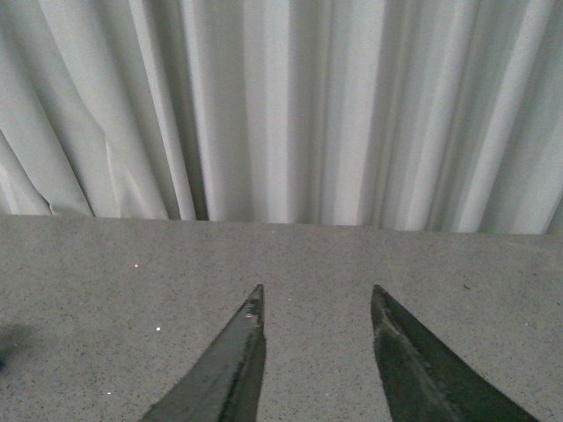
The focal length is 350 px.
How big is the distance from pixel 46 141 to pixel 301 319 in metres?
0.531

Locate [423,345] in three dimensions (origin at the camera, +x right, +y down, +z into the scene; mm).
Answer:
(30, 28, 73)

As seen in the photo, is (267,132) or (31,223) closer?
(267,132)

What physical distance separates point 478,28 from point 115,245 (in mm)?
677

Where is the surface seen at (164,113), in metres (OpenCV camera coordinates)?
(-0.194, -0.168, 0.579)

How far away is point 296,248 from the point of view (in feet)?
1.996

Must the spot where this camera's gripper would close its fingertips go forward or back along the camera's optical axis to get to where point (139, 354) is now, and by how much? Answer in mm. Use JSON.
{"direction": "forward", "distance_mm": 319}

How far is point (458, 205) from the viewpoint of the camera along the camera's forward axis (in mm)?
653

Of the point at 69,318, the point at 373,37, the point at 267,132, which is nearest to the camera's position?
the point at 69,318

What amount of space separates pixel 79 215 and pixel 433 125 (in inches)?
26.92

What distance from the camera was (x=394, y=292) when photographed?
510mm

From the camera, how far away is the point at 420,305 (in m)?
0.487

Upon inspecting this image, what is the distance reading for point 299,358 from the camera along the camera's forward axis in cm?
41.4

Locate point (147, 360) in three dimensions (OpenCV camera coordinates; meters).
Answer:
(-0.159, 0.173, 0.412)

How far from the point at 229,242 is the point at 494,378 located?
1.408 ft

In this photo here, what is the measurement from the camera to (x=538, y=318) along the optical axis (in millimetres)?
463

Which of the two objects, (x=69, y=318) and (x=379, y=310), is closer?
(x=379, y=310)

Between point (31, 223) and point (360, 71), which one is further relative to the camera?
point (31, 223)

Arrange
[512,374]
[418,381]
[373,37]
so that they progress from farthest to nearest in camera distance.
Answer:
[373,37] > [512,374] > [418,381]

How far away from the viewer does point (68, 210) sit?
69.3 cm

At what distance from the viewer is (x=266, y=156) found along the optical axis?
641 millimetres

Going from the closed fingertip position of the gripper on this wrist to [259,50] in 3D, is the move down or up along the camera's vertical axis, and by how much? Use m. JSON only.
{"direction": "up", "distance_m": 0.283}

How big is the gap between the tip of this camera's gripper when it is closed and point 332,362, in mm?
348

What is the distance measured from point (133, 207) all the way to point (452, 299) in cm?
58.7

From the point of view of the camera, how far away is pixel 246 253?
0.595 metres

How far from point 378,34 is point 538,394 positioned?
0.493m

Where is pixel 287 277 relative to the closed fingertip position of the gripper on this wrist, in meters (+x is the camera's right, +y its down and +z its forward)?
(0.000, 0.073, 0.440)
